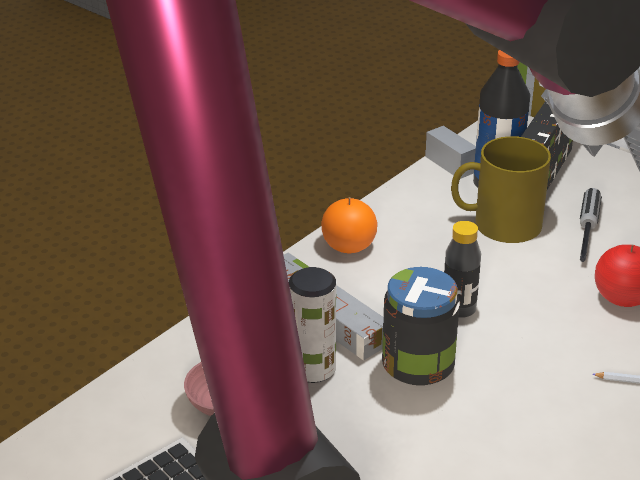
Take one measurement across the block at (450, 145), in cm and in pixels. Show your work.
Real span ≈ 5.3 cm
Edges: (438, 165), (458, 135)
Apparent span = √((458 − 438)² + (165 − 135)²) = 36 px
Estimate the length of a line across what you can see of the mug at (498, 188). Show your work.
Real span ≈ 13.8 cm
Edges: (492, 239), (505, 137)
Apparent span = √((505 − 492)² + (239 − 137)²) = 103 px
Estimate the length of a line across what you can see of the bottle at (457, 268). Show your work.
Real span ≈ 4.2 cm
Edges: (444, 268), (479, 270)
Apparent span = √((479 − 444)² + (270 − 268)²) = 35 px
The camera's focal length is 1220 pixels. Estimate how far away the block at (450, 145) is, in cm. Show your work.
Depth = focal length × real span / apparent span = 1220 × 5.3 / 36 = 179.6 cm
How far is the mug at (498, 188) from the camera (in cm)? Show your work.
Depth = focal length × real span / apparent span = 1220 × 13.8 / 103 = 163.5 cm
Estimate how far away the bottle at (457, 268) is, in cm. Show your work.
Depth = focal length × real span / apparent span = 1220 × 4.2 / 35 = 146.4 cm
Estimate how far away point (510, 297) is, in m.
1.543
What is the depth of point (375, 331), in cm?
143.5
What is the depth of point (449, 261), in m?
1.472
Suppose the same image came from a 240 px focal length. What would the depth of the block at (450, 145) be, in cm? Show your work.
Depth = focal length × real span / apparent span = 240 × 5.3 / 36 = 35.3 cm
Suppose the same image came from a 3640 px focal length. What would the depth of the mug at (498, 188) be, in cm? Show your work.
Depth = focal length × real span / apparent span = 3640 × 13.8 / 103 = 487.7 cm
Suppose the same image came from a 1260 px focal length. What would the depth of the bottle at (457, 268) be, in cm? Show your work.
Depth = focal length × real span / apparent span = 1260 × 4.2 / 35 = 151.2 cm
